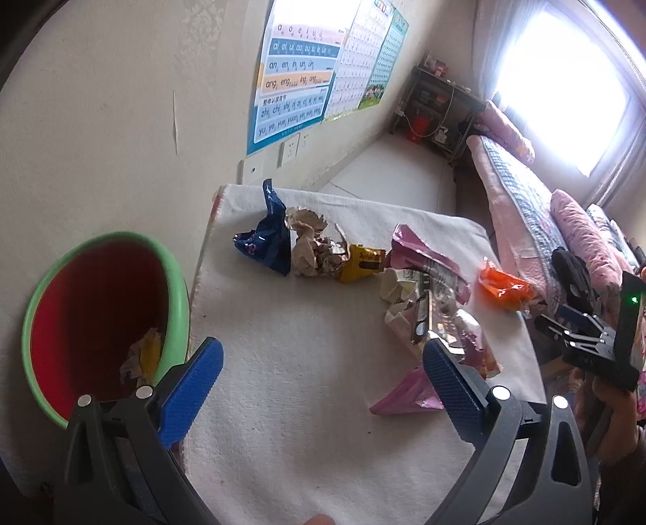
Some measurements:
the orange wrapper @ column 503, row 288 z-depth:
0.342 m.
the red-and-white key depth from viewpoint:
Not in frame.
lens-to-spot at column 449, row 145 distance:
1.908 m.
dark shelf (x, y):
column 440, row 109
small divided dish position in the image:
Not in frame.
